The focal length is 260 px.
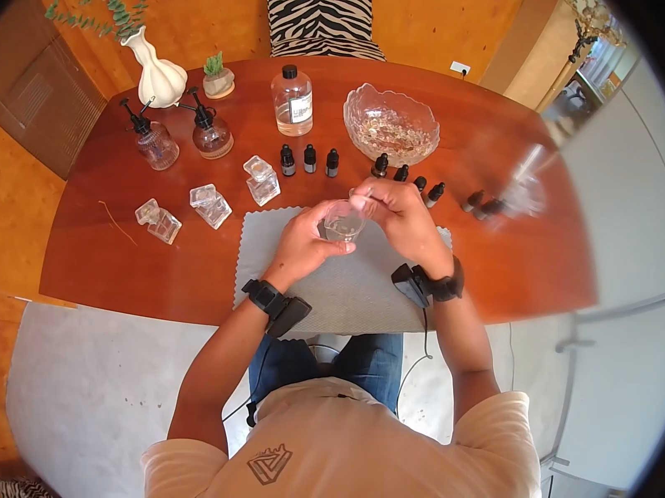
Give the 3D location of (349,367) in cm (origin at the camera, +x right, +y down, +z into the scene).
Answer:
(5.0, 31.0, 62.0)

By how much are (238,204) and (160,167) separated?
0.739ft

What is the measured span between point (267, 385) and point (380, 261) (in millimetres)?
387

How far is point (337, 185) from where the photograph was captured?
0.471 metres

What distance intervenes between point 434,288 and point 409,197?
0.392 ft

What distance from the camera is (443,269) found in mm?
289

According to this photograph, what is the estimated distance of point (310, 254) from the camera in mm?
353

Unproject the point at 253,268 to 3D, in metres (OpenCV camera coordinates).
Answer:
(-0.130, 0.032, 0.407)

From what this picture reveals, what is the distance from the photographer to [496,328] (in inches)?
45.76

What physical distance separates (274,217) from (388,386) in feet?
1.581

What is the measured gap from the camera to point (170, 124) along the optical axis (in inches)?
22.25

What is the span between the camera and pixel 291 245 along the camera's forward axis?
1.176 feet

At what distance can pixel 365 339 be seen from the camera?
0.703 metres

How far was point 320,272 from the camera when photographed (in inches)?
16.38

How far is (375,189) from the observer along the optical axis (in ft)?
0.949

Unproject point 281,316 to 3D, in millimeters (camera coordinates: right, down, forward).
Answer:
(-73, 98, 359)

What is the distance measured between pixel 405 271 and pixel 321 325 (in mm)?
157
